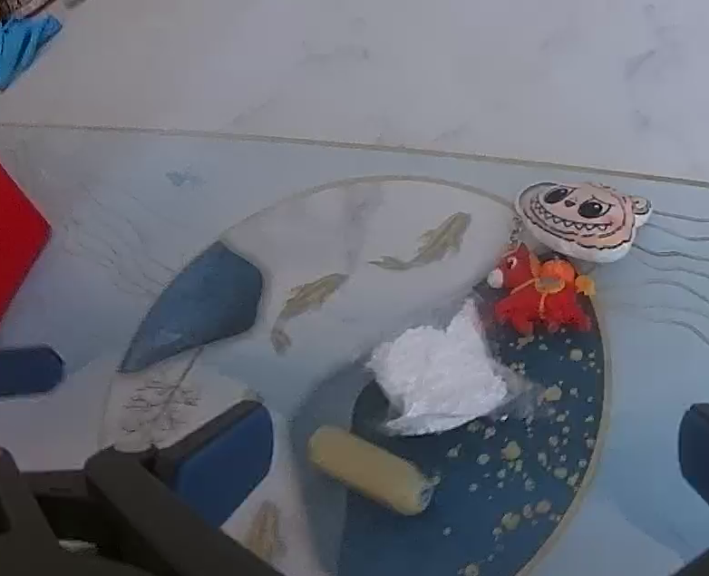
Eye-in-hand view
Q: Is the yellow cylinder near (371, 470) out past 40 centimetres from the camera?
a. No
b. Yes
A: a
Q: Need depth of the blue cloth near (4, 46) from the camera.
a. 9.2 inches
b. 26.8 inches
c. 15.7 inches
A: b
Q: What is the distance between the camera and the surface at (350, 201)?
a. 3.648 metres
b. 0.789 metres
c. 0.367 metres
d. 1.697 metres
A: c
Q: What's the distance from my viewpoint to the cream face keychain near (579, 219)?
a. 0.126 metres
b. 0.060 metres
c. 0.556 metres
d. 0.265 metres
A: d
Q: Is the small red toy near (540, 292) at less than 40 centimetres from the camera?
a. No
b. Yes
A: b
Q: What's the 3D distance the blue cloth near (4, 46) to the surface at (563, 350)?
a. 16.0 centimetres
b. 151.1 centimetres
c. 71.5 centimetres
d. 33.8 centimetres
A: c
